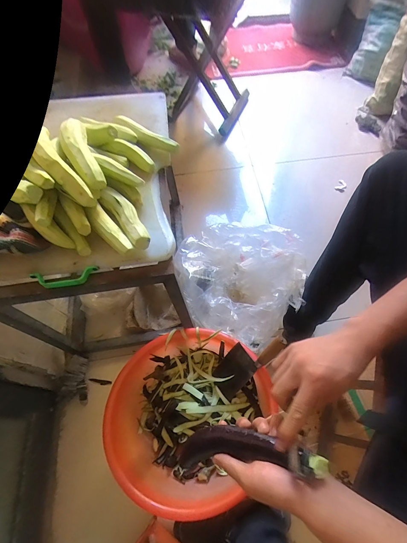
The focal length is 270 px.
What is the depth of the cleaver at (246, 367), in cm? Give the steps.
Opposite edges: (222, 393), (280, 336)
Real size ≈ 21.2 cm
Size in pixels = √((280 - 222)² + (393 - 336)²) = 81 px
Distance from the camera = focal length × real size / size in pixels = 270 × 21.2 / 81 = 70.7 cm
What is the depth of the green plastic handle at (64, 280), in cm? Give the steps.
Opposite edges: (30, 278), (99, 269)
Real size ≈ 13.4 cm
Size in pixels = √((99 - 30)² + (278 - 269)²) = 70 px
Distance from the camera = focal length × real size / size in pixels = 270 × 13.4 / 70 = 51.7 cm
